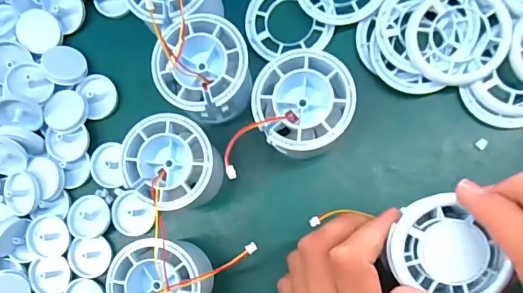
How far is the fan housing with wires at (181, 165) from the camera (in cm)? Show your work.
Opposite edges: (120, 164), (223, 164)
Physical size: about 6.4 cm
Size in the image = 223 - 120 = 103 px
Focal length: about 450 px
Depth = focal length * physical size / size in the image = 450 * 6.4 / 103 = 28.0 cm
